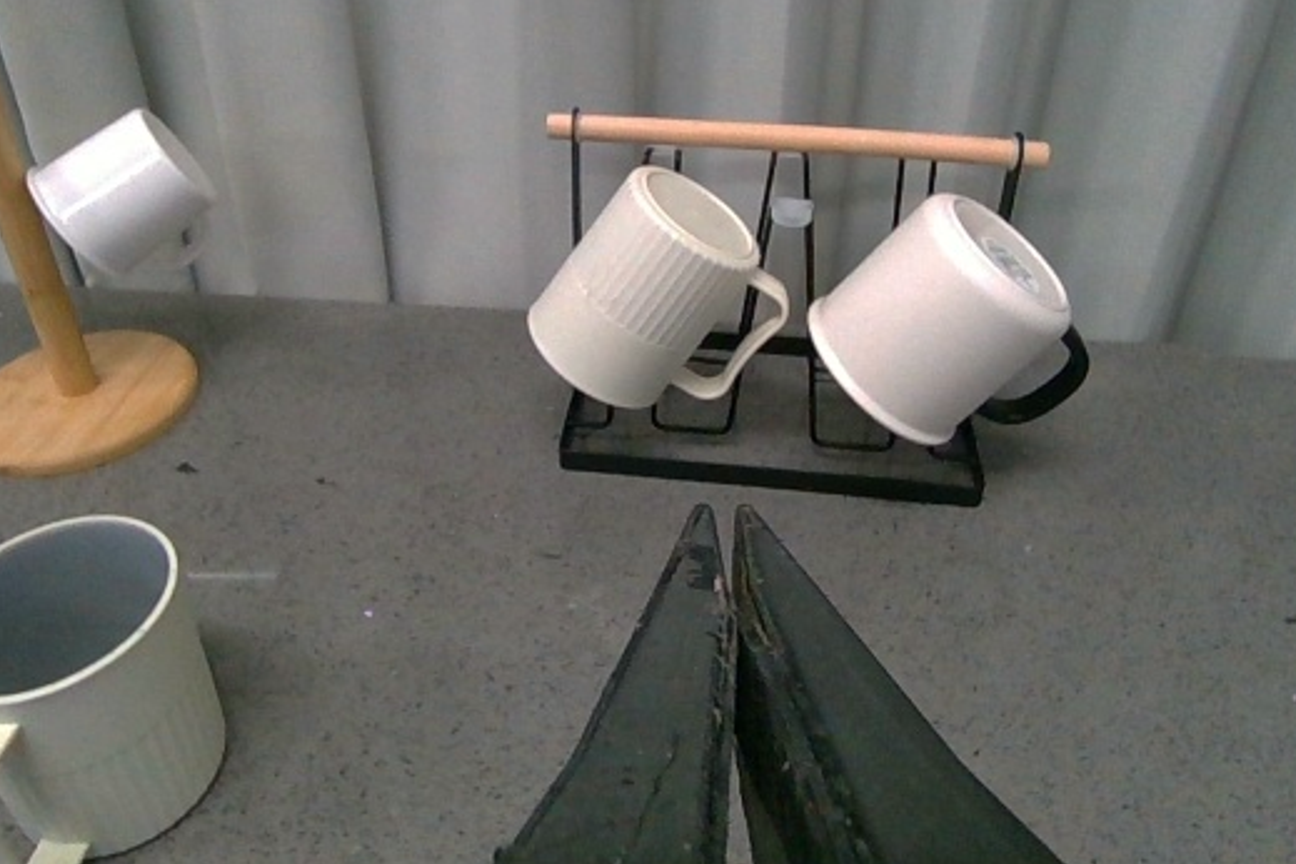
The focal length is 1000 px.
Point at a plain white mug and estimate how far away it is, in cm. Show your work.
Position in the image: (660, 268)
Edge pixels: (594, 398), (733, 212)
Size in the image = sqrt((733 - 594)**2 + (398 - 212)**2) = 232 px
Real size ~ 11.4 cm
Depth = focal length * real size / size in the image = 1000 * 11.4 / 232 = 49.1 cm
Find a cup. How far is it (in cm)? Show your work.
Position in the image: (945, 318)
Edge pixels: (870, 414), (1041, 257)
Size in the image = sqrt((1041 - 870)**2 + (414 - 257)**2) = 232 px
Real size ~ 11.1 cm
Depth = focal length * real size / size in the image = 1000 * 11.1 / 232 = 47.8 cm
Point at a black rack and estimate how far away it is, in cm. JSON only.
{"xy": [790, 430], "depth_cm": 57.0}
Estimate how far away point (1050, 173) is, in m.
0.644
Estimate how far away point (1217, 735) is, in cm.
40.0
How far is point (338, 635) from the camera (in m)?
0.444
